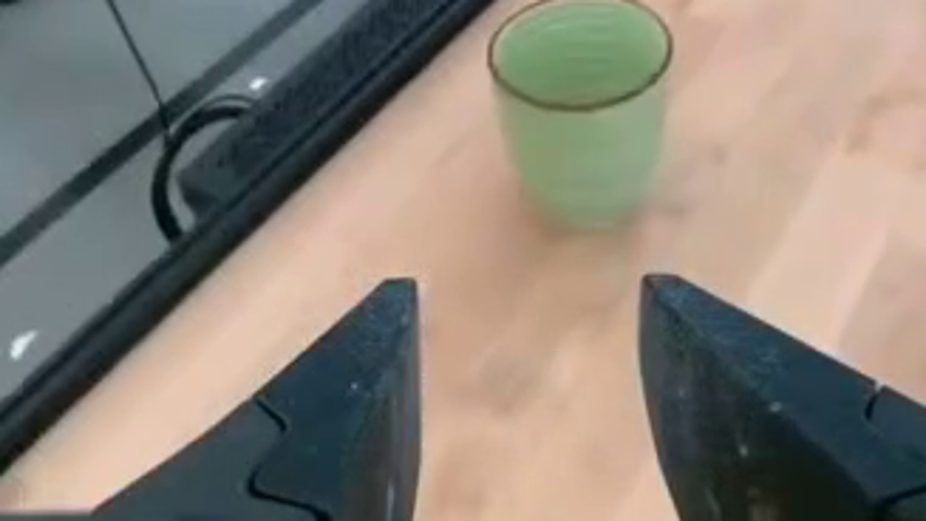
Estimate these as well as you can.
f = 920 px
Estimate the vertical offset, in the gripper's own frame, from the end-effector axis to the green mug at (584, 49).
down: 6.1 cm
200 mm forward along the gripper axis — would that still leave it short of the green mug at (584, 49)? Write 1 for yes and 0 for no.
1
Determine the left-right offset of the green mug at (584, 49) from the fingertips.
right: 6.5 cm
